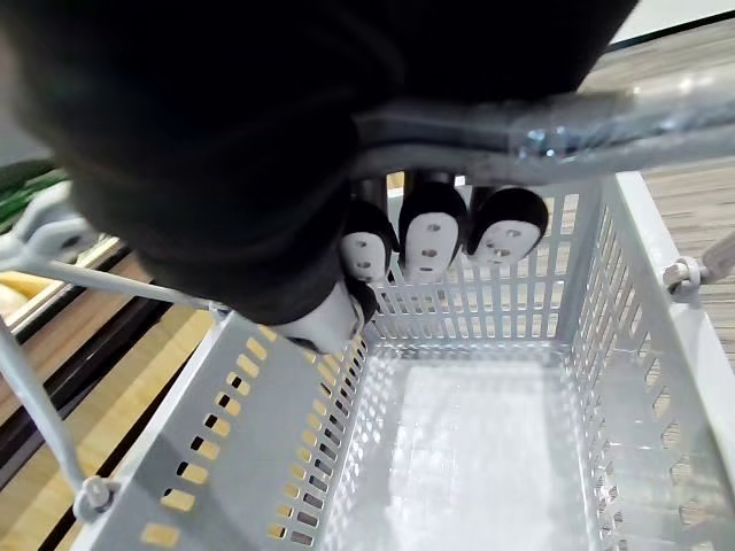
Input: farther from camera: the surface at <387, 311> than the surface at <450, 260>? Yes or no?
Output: Yes.
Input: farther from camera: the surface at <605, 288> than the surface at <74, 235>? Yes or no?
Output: Yes.
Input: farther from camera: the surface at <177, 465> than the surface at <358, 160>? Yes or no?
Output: Yes.
